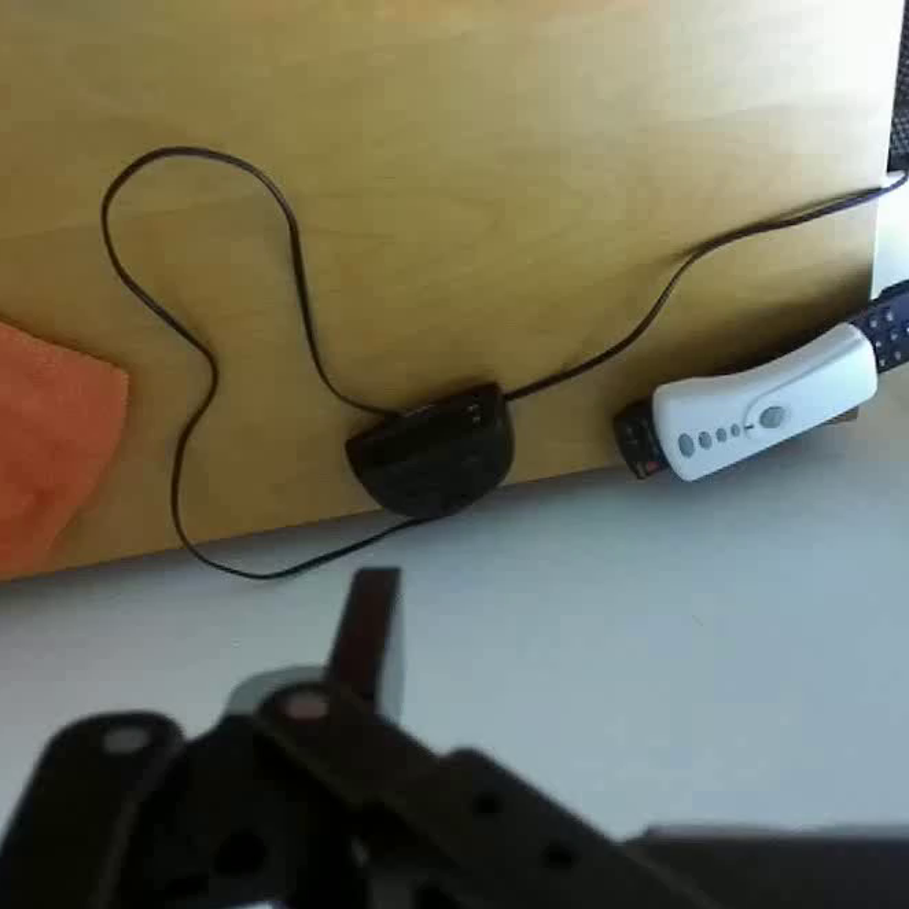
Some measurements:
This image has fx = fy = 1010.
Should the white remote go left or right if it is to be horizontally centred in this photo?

left

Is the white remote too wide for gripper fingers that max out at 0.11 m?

no

